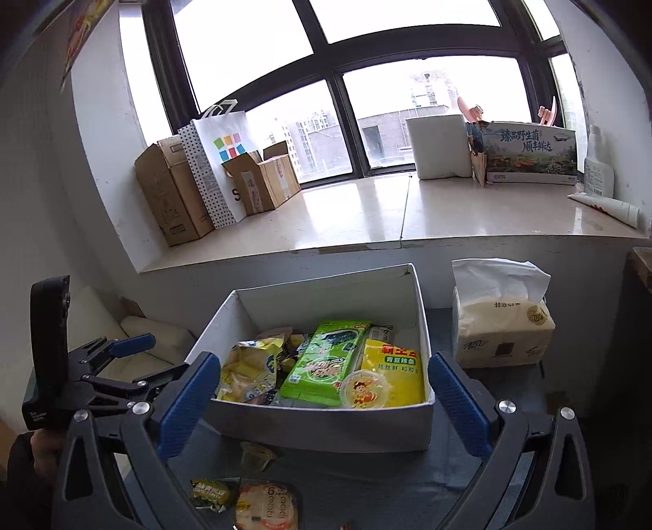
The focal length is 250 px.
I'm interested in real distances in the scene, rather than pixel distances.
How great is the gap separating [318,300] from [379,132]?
2.335ft

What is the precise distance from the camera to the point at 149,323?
93.3 cm

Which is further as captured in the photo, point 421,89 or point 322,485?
point 421,89

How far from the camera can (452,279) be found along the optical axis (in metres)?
0.364

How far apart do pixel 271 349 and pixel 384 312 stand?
17.6 centimetres

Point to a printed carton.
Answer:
(530,153)

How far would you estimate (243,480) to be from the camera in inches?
9.20

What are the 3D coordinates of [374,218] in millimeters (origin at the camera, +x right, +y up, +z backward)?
(104, 125, -474)

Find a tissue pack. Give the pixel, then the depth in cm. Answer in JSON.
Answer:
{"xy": [501, 326], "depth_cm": 23.4}

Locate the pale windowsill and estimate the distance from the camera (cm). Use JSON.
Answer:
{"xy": [367, 212], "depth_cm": 51.0}

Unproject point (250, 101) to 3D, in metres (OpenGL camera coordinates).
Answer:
(-0.283, 0.726, -0.786)

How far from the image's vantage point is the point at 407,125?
548 mm

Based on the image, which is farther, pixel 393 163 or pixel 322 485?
pixel 393 163

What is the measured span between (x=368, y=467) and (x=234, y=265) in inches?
18.18

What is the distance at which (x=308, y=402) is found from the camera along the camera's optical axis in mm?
260

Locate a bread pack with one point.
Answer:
(267, 506)

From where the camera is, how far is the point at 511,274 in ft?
0.743

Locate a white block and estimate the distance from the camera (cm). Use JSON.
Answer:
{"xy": [438, 147], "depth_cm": 54.9}

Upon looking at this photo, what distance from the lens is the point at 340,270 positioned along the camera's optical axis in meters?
0.434

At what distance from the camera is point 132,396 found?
124 mm

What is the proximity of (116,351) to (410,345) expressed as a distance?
37.3 centimetres

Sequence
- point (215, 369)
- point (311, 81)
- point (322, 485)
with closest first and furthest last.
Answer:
point (215, 369)
point (322, 485)
point (311, 81)

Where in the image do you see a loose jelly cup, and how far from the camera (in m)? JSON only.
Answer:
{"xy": [255, 455], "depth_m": 0.246}
